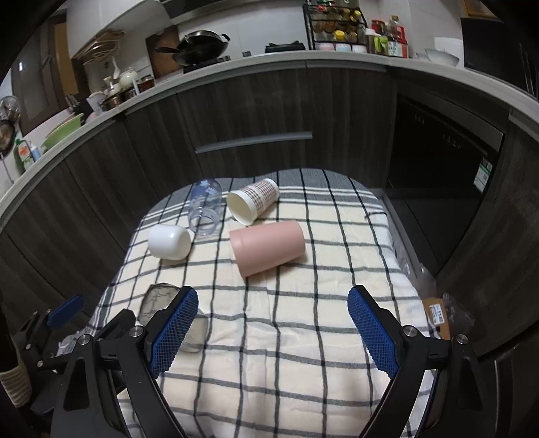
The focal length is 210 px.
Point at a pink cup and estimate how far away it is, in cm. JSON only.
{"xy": [264, 247], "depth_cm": 29.1}
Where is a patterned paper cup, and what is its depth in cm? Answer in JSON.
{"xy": [246, 202], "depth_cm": 36.7}
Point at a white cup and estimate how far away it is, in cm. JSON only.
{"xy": [169, 242], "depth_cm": 32.9}
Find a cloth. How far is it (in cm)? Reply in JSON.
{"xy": [283, 362], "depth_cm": 22.3}
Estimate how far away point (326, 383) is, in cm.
19.4
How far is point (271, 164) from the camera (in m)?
1.01
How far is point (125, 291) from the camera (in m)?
0.33
